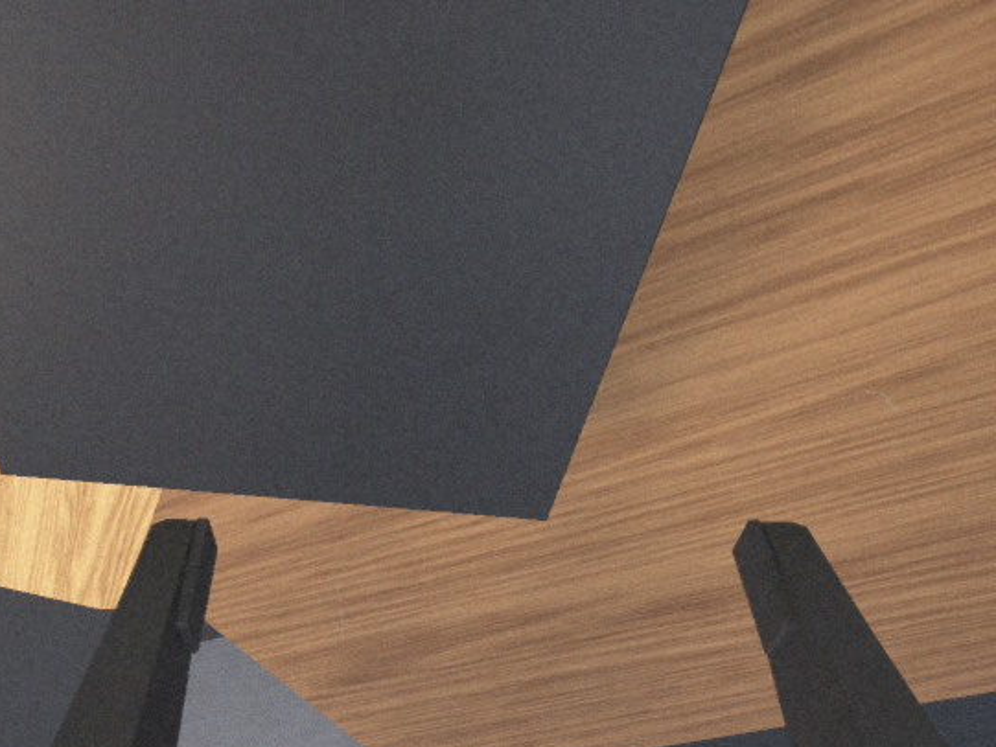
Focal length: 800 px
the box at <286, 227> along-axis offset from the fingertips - 11.3 centimetres.
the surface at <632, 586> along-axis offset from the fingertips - 14.4 centimetres.
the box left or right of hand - Left.
